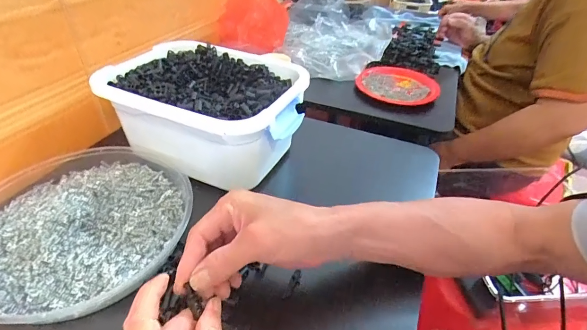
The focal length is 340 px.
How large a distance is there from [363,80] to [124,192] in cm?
51.7

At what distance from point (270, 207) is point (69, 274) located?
209 millimetres

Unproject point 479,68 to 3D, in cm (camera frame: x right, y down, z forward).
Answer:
(45.3, -23.5, 81.7)

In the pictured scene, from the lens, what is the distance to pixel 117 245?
0.358 metres

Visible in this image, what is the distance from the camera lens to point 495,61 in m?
0.765

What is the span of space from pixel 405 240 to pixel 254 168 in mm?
202

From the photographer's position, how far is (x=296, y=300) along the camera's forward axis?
35.4cm

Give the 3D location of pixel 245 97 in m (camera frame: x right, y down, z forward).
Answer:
(-0.061, -0.087, 0.438)

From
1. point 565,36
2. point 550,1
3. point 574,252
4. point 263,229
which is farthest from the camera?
point 550,1

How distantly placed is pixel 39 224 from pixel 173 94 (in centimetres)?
19.2

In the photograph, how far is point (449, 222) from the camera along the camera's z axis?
0.345 metres

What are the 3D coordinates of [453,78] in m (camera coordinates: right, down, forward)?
(0.382, -0.207, 0.804)

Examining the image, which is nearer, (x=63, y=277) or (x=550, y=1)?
(x=63, y=277)

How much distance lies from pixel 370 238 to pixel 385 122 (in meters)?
0.355

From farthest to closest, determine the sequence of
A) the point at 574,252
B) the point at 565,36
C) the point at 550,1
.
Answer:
the point at 550,1, the point at 565,36, the point at 574,252

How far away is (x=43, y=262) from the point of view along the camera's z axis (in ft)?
1.115

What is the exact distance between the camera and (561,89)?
595mm

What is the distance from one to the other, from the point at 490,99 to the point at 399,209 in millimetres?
590

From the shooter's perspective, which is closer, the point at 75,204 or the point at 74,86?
the point at 75,204

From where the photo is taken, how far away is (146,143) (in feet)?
1.513

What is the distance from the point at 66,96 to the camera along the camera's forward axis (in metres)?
0.470

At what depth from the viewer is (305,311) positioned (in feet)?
1.158
